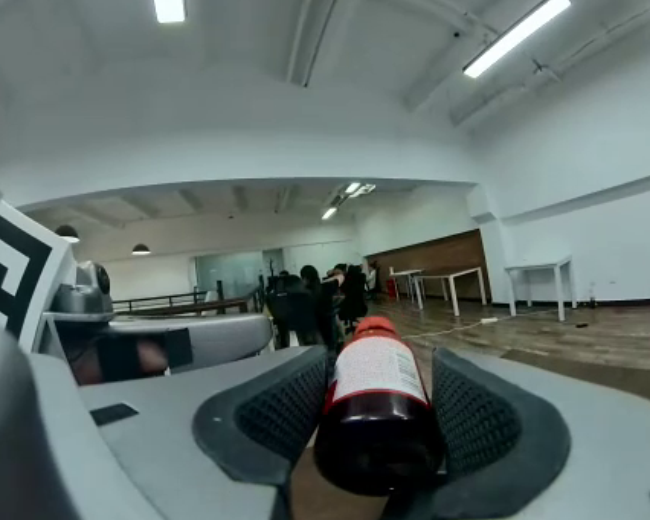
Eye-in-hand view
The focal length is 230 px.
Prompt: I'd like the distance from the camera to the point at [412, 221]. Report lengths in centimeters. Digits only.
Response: 574.4

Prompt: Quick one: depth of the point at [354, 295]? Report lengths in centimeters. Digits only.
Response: 395.3

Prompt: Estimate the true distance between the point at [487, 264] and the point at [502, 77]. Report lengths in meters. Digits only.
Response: 3.246

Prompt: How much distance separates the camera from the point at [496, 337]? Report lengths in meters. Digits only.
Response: 2.401

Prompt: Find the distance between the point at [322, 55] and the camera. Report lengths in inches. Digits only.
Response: 87.8

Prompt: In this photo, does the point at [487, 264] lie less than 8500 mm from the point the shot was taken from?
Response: yes

